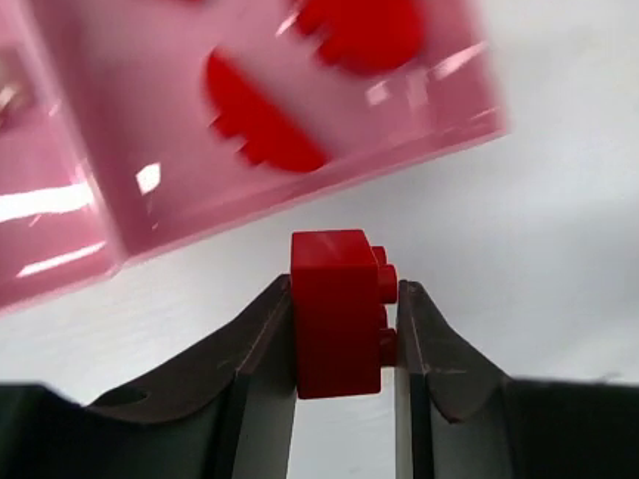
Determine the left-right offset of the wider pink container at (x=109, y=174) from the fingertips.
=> 10.4 centimetres to the left
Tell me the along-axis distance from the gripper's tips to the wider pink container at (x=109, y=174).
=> 9.3 centimetres
